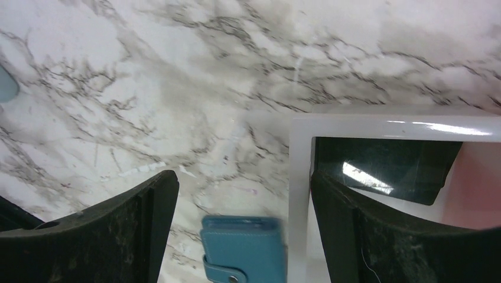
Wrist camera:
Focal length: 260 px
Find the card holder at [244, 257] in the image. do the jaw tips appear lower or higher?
higher

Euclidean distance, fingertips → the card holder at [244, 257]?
roughly 11.6 cm

